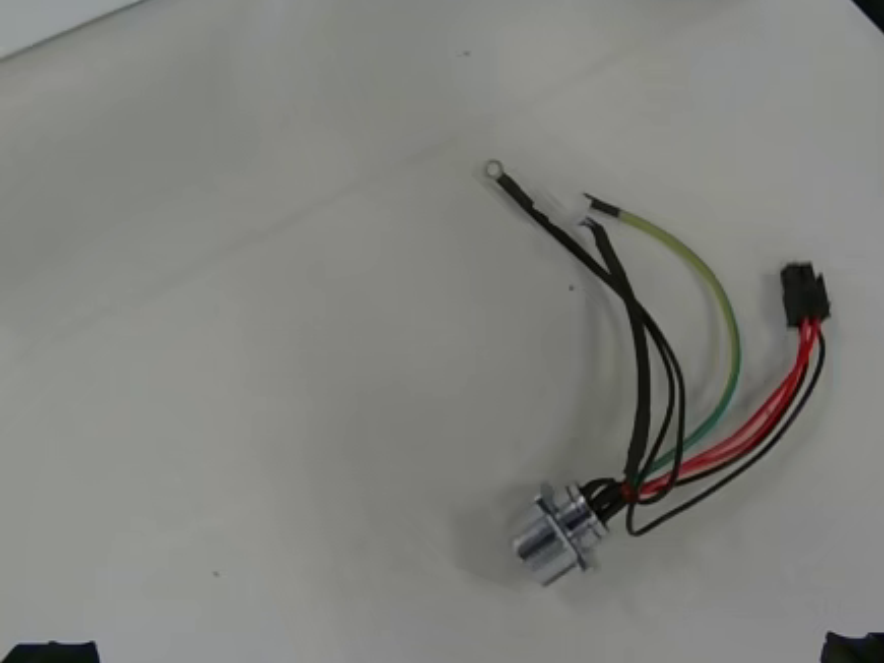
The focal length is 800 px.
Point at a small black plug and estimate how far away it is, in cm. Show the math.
Location: (803, 293)
Edges: (798, 263), (810, 321)
Span in pixels = √((810 − 798)² + (321 − 263)²) = 59 px
Physical span ≈ 2.6 cm
Distance = focal length × physical span ÷ span in pixels = 800 × 2.6 ÷ 59 = 35.3 cm
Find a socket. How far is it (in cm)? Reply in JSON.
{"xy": [553, 539], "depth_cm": 28.9}
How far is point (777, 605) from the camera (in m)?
0.30
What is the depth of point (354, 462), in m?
0.31
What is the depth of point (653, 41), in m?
0.39
